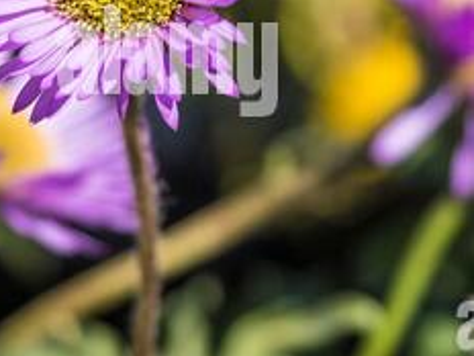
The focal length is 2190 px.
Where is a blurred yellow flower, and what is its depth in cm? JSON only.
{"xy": [368, 86], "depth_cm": 32.6}
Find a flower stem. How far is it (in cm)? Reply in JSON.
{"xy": [141, 305], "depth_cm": 21.5}
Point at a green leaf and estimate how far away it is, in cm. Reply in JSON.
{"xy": [287, 336], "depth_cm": 27.9}
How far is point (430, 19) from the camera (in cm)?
27.2
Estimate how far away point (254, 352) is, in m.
0.279
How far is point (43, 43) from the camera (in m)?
0.191
